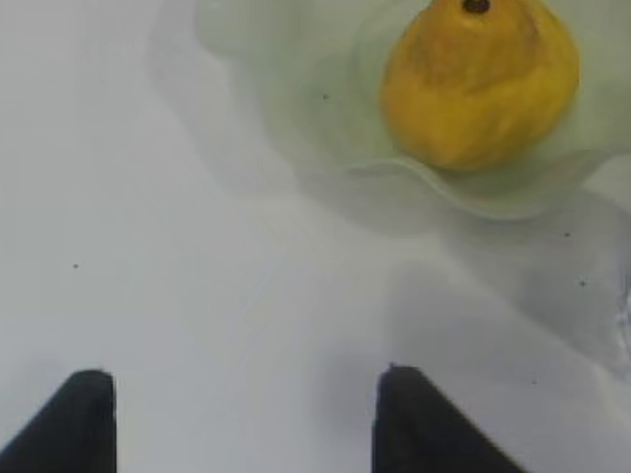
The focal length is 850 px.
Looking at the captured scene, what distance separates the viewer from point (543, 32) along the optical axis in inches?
12.59

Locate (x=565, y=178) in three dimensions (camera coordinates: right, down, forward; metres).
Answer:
(0.083, -0.020, 0.298)

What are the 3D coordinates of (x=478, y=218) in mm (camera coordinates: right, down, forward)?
(65, -8, 353)

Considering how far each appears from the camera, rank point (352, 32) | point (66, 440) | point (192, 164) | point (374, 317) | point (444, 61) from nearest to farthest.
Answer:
1. point (66, 440)
2. point (444, 61)
3. point (374, 317)
4. point (192, 164)
5. point (352, 32)

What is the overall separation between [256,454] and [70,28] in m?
0.229

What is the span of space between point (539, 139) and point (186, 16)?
0.582ft

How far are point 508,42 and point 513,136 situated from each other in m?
0.044

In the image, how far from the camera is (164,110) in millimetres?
383

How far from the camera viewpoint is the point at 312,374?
32.0 cm

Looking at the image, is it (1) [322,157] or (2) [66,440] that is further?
(1) [322,157]

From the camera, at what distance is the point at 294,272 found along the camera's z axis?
1.118 feet

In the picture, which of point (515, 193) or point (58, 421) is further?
point (515, 193)

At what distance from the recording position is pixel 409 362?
0.322m

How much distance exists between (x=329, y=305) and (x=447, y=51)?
10.4 cm

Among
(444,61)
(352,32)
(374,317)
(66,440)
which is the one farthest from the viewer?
(352,32)

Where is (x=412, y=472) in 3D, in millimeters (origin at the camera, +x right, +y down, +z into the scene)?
(11, 26, 99)

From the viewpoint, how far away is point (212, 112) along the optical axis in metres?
0.382

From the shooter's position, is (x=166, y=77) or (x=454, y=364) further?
(x=166, y=77)

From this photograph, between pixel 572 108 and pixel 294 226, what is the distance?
129 mm

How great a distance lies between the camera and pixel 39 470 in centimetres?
8.8

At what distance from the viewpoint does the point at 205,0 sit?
34.5 centimetres

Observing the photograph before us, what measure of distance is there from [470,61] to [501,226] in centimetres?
7.7

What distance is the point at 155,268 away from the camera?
1.123 ft
